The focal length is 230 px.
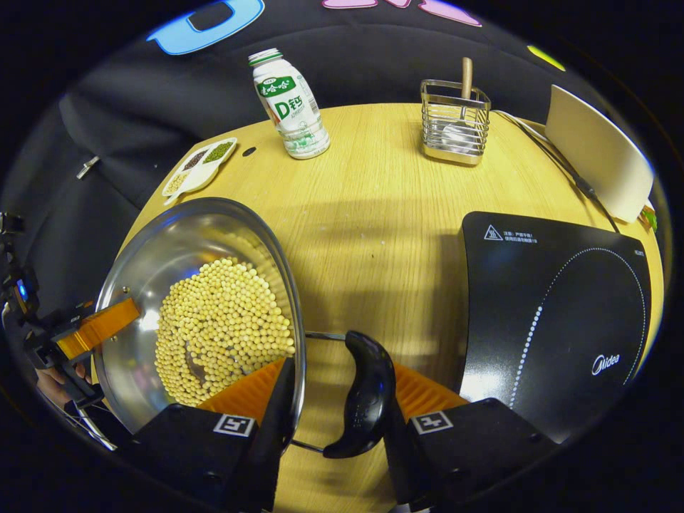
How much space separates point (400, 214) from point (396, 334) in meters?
0.128

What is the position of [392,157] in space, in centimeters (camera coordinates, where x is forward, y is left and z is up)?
(26.8, -6.6, 14.6)

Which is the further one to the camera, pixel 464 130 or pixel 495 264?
pixel 464 130

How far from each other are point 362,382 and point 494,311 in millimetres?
88

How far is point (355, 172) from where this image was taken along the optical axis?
0.266m

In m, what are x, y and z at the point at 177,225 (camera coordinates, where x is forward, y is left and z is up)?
(0.183, 0.161, 0.036)

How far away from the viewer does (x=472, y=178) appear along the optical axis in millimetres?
224

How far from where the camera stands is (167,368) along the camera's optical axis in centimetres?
16.4

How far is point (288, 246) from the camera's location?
229mm

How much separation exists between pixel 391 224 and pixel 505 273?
0.397 ft

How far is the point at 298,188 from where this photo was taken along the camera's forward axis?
27.2 cm

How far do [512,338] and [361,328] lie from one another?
112 mm

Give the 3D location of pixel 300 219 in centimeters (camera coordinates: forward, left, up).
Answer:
(24.4, 4.5, 4.6)

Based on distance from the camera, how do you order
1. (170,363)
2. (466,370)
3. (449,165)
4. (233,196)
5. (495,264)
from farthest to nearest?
1. (233,196)
2. (449,165)
3. (170,363)
4. (495,264)
5. (466,370)

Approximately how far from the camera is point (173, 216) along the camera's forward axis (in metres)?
0.177

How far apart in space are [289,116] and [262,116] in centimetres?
36.1

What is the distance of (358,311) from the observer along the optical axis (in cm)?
18.0

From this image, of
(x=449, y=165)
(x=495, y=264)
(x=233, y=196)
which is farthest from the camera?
(x=233, y=196)

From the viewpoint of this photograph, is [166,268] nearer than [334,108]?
Yes

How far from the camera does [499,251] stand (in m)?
0.126

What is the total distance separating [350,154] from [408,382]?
11.83 inches

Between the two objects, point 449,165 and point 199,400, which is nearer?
point 199,400

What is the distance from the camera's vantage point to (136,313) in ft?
0.595
